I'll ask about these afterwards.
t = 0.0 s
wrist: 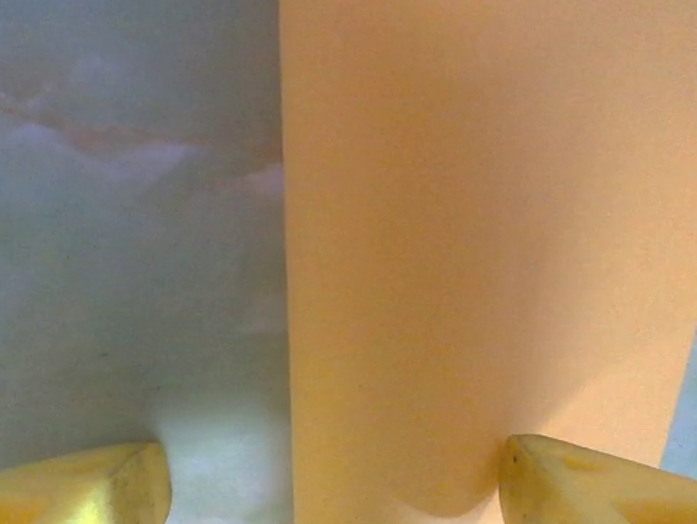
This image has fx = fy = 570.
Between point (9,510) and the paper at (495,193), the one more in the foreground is point (9,510).
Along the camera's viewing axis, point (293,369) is 9.2 cm out.
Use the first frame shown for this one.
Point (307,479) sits 10.2 cm from the camera.
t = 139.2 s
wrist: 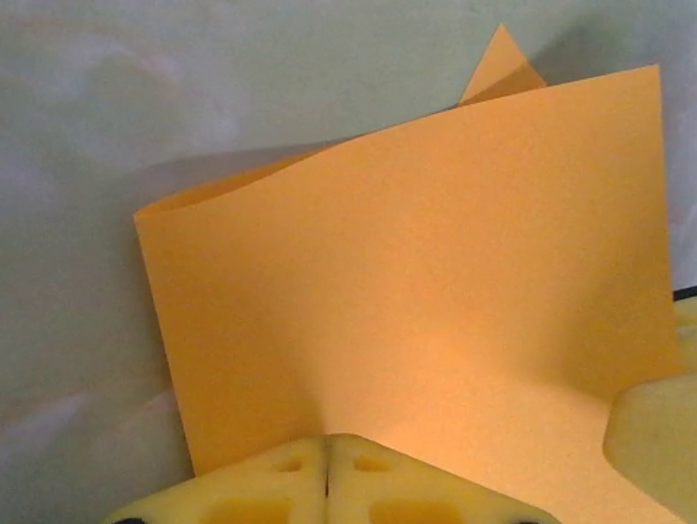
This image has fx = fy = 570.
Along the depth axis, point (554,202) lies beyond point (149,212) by 3.6 cm.
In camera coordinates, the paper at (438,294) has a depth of 9.4 cm.
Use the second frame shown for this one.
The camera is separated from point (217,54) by 6.5 cm.
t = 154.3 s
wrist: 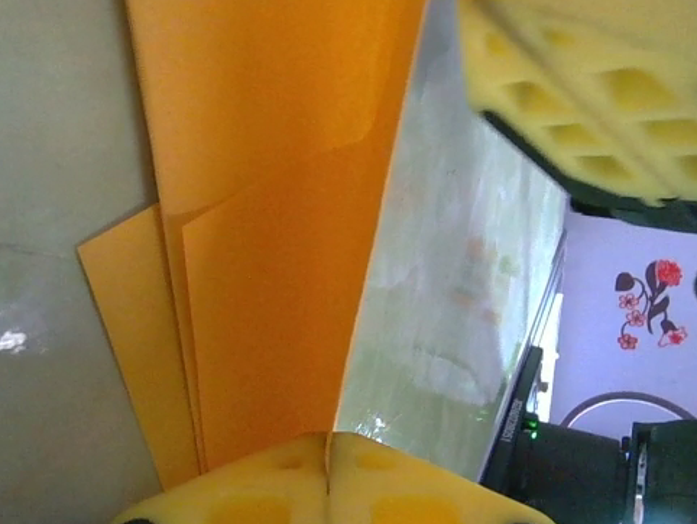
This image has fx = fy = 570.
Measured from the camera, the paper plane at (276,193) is 8.6 cm away.
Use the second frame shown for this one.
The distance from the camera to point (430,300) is 9.3 cm.
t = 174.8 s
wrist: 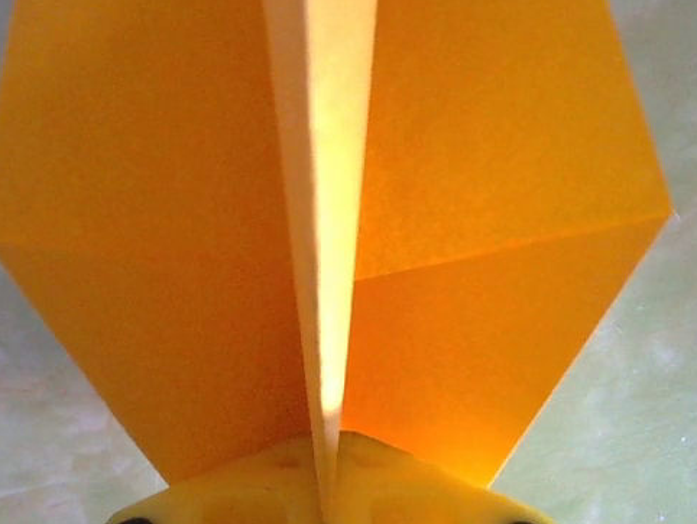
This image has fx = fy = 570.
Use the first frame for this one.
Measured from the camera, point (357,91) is 7.9 cm away.
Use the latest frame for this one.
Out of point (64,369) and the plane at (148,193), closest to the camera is the plane at (148,193).
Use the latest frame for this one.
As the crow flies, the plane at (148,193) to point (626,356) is 10.7 cm.
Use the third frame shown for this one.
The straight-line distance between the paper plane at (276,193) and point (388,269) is 6.0 cm.
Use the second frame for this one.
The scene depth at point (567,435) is 11.6 cm.
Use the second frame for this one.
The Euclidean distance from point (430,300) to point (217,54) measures 5.0 cm.
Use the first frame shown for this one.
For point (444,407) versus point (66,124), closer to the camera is point (66,124).
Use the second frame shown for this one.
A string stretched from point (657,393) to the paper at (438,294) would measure 4.2 cm.
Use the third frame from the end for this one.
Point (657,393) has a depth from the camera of 9.9 cm.
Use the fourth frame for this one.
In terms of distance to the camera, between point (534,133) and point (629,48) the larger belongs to point (629,48).
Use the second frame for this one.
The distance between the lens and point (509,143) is 9.5 cm.
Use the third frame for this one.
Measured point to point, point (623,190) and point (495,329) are 18.9 cm apart.
